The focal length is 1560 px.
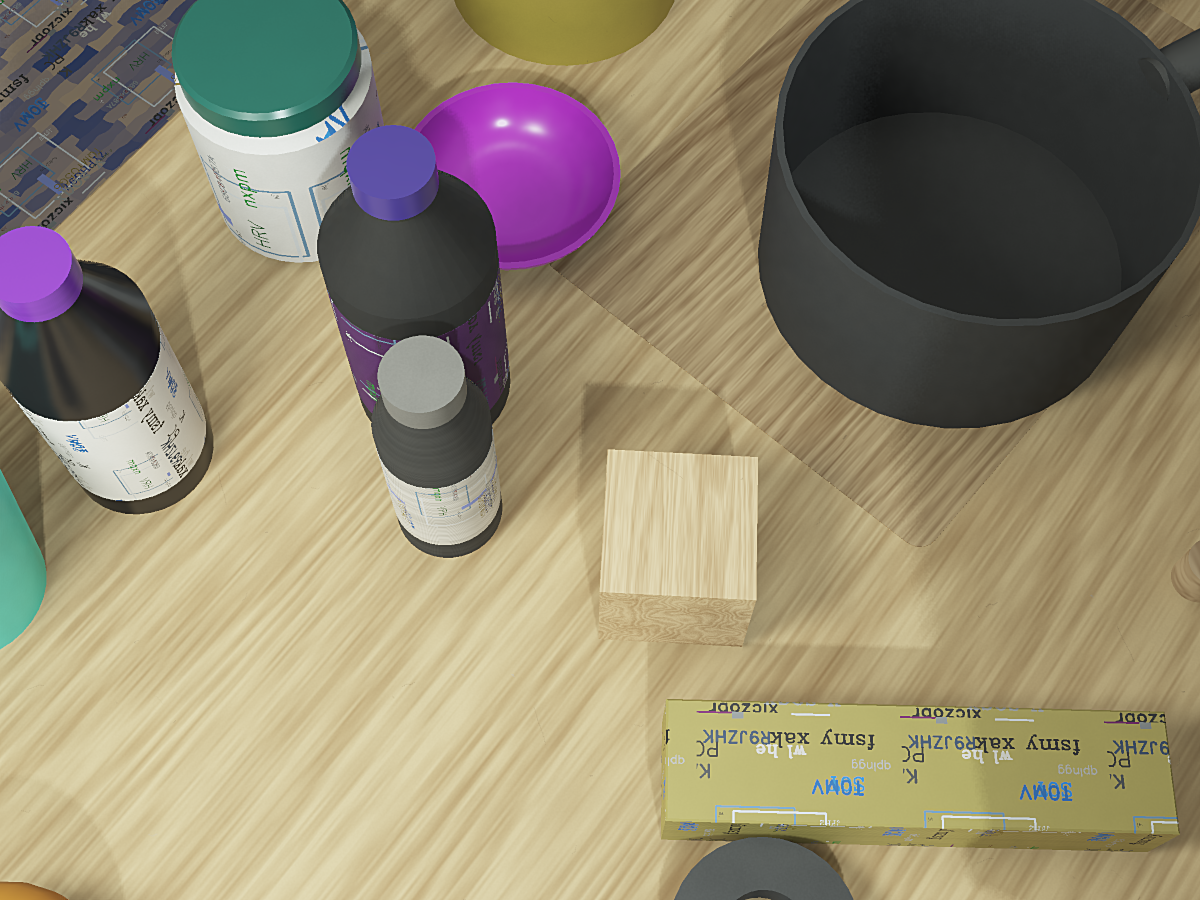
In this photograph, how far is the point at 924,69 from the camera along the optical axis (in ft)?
2.30

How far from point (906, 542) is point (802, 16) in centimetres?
27.5

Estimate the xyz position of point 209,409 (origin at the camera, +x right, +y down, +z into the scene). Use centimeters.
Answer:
(-16.8, -1.7, 66.8)

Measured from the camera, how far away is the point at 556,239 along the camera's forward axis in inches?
27.42

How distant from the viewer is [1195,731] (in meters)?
0.61

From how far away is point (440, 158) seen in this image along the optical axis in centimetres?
70.9

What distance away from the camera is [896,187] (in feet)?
2.33

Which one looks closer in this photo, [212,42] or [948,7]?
[212,42]

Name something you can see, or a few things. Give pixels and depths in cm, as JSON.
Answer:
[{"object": "jar", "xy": [274, 112], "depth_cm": 60.1}, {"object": "bowl", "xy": [529, 166], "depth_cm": 71.5}]

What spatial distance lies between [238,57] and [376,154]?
122 mm

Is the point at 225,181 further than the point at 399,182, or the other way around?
the point at 225,181

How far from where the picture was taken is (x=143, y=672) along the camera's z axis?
62.0cm

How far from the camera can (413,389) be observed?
21.05 inches

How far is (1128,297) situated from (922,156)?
0.16 meters

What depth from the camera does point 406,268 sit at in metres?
0.55

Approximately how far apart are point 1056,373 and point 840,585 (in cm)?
12.2

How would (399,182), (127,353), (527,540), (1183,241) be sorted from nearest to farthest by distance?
(399,182) → (127,353) → (1183,241) → (527,540)

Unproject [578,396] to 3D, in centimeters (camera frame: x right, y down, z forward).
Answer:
(-0.9, -2.3, 67.1)
